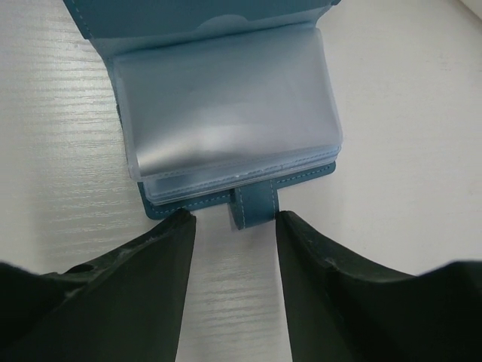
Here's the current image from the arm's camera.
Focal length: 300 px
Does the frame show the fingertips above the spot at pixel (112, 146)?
no
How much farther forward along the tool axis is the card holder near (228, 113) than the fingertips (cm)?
1.4
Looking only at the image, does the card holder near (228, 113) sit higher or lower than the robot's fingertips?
higher
